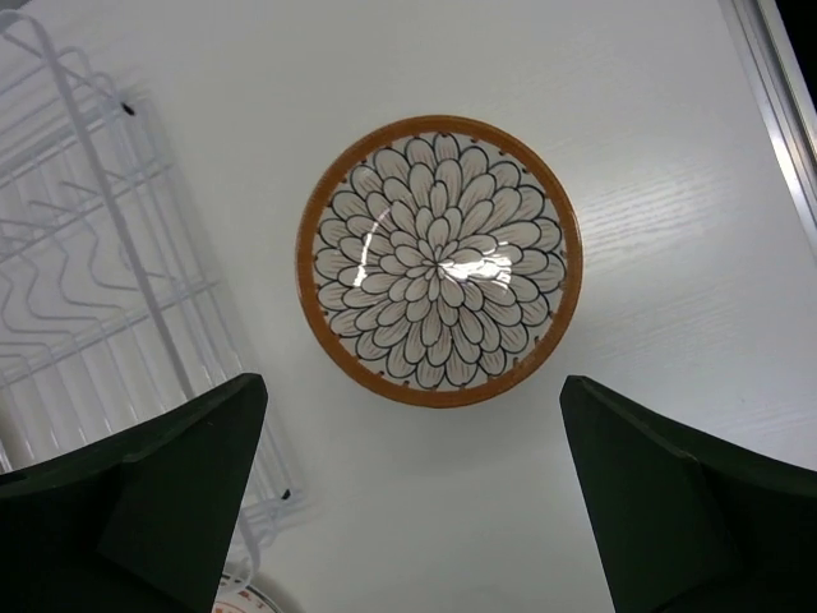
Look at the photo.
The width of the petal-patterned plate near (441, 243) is 204 mm.
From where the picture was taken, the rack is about 459 mm away.
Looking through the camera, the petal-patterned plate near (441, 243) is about 384 mm away.
